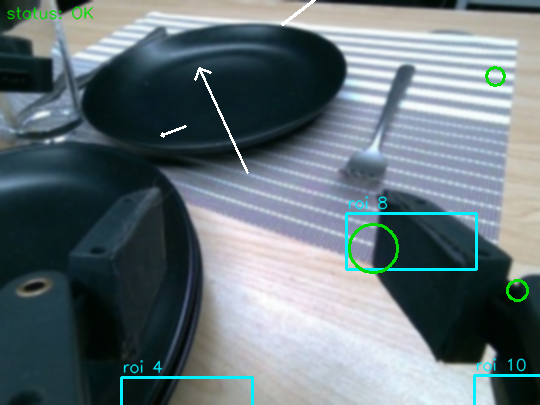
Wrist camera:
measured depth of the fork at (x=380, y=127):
27 centimetres
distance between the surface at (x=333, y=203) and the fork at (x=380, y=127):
8 centimetres
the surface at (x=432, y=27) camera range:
39 centimetres
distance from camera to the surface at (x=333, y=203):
22 centimetres
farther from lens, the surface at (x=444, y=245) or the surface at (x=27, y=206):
the surface at (x=27, y=206)
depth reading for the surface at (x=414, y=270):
9 centimetres
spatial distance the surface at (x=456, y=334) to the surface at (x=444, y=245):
2 centimetres
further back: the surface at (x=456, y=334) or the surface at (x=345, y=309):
the surface at (x=345, y=309)
